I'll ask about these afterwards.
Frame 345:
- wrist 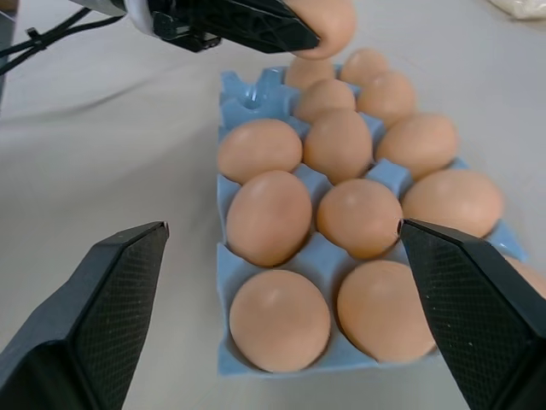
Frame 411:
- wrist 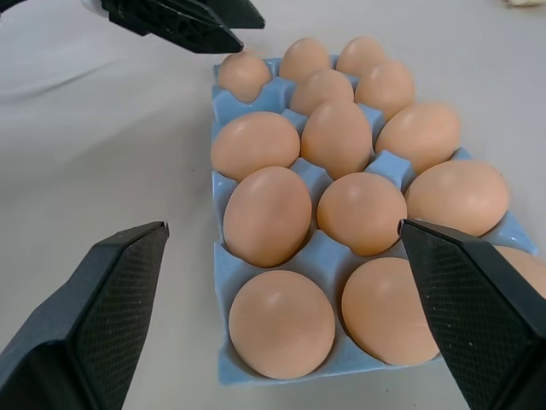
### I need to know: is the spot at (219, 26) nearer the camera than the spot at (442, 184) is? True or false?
False

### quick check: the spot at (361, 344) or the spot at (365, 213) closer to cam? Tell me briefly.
Looks like the spot at (361, 344).

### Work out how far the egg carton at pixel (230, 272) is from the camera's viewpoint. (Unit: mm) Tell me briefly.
Somewhere near 135 mm.

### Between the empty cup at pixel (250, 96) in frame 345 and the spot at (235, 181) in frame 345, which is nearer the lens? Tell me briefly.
I'd say the spot at (235, 181) in frame 345.

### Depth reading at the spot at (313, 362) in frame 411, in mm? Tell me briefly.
Approximately 107 mm.

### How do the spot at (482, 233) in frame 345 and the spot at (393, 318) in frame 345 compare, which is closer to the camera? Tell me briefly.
It's the spot at (393, 318) in frame 345.

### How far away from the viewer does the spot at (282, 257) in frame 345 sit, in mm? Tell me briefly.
The depth is 147 mm.

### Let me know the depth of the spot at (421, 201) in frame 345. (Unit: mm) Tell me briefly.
That's 161 mm.

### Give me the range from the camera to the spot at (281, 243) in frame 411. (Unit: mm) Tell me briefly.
Its depth is about 138 mm.

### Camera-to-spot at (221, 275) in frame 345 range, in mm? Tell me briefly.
The spot at (221, 275) in frame 345 sits about 141 mm away.

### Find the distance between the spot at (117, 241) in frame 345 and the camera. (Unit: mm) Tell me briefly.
76 mm.

